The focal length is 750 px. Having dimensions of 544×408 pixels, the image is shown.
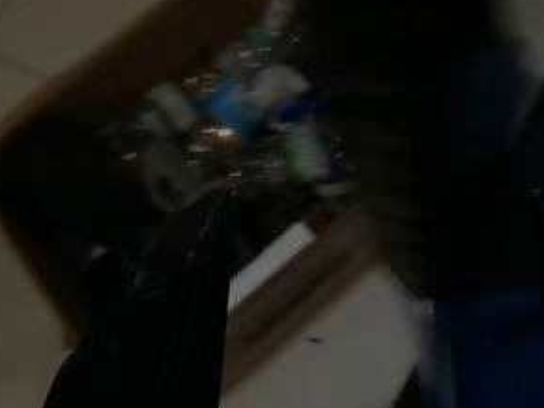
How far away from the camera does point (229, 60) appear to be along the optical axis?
0.73 meters

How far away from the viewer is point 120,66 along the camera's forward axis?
2.290 ft

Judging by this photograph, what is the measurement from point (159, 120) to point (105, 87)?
0.202 feet

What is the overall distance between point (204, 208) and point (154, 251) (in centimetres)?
1.2

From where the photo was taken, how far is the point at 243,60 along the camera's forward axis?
722 millimetres

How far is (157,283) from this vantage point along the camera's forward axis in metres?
0.09

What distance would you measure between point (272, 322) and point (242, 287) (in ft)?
0.28

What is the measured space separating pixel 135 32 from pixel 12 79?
27.8 cm

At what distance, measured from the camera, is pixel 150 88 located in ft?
2.40

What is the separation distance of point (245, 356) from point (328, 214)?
0.16 m

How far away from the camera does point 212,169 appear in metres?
0.67

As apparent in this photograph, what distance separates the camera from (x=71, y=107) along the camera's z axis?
694mm

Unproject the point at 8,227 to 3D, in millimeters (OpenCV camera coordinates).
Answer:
(-213, 18, 637)

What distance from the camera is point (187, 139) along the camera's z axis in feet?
2.25

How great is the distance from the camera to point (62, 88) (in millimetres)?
677

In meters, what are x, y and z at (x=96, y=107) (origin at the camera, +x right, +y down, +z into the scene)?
(-0.161, -0.089, 0.708)

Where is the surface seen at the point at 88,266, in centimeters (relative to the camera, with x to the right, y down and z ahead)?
(-16.2, 5.5, 69.9)
